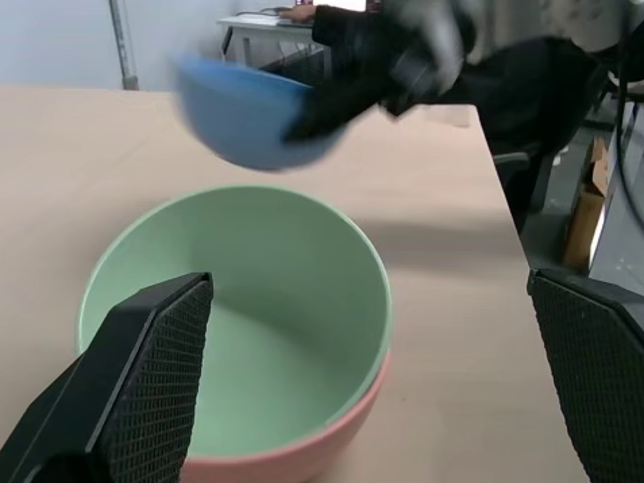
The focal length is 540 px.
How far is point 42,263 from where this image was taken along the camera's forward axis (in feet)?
1.282

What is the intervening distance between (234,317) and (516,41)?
24.5 cm

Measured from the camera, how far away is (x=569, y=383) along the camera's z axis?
8.5 centimetres

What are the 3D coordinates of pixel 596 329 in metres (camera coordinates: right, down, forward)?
(0.040, 0.013, 0.077)

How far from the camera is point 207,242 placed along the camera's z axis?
274 millimetres

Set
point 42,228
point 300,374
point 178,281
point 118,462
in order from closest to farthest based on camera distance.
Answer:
point 118,462
point 178,281
point 300,374
point 42,228

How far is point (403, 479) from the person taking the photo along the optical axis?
0.236m

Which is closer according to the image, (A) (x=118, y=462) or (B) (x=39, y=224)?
(A) (x=118, y=462)

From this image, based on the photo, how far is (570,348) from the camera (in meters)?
0.085

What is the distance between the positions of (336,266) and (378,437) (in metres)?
0.085

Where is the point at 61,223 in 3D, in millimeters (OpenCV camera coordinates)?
(-220, -15, 446)

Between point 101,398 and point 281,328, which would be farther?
point 281,328

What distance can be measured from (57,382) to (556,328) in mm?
77

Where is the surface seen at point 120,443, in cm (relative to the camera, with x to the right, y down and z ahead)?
(-2.3, 2.3, 6.1)

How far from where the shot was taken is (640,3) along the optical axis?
12.44 inches

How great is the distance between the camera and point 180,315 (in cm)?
8.3

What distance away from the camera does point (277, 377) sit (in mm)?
256

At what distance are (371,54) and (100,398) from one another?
0.271m

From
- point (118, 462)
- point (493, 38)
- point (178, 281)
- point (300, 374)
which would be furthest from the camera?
point (493, 38)

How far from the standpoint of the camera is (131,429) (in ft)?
0.209

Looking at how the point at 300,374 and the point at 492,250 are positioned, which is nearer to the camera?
the point at 300,374

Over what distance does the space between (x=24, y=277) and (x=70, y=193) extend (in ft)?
0.467

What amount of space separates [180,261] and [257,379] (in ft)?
0.232
